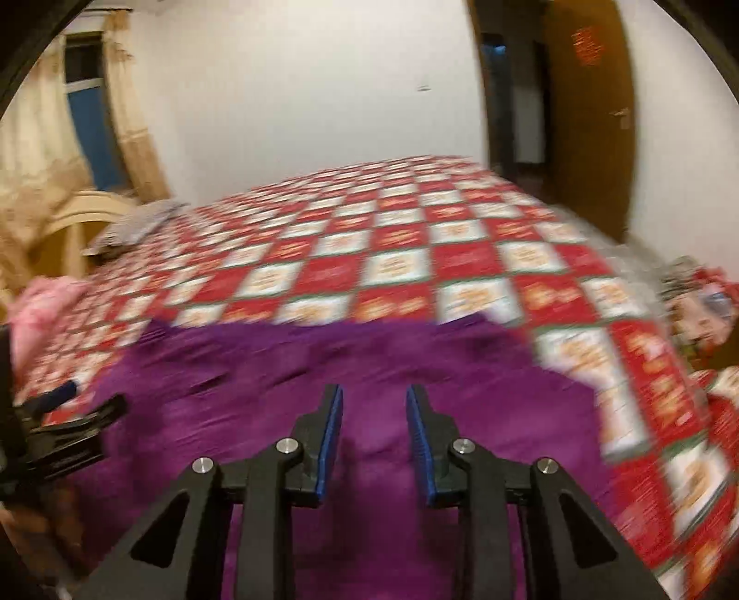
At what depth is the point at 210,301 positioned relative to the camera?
0.40 m

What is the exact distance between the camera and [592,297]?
265 mm

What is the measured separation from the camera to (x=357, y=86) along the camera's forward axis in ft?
4.91

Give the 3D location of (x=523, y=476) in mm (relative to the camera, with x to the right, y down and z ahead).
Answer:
(41, 43, 60)

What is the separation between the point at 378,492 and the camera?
0.15m

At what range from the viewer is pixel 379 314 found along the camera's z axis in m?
0.31

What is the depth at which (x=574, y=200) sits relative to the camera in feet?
6.21

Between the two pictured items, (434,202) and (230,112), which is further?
(230,112)

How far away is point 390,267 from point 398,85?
6.333ft

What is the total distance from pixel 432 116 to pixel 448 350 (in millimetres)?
2099

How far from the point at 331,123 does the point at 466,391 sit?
82.14 inches

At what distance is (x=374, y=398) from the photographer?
7.47 inches

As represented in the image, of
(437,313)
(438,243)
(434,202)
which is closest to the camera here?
(437,313)

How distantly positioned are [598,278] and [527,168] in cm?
378.7

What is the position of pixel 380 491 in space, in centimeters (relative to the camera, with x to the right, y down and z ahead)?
(0.5, 10.7, 15.2)

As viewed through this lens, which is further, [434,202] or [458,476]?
[434,202]

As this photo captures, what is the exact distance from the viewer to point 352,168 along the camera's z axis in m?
1.08

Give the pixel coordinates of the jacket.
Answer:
(231, 369)
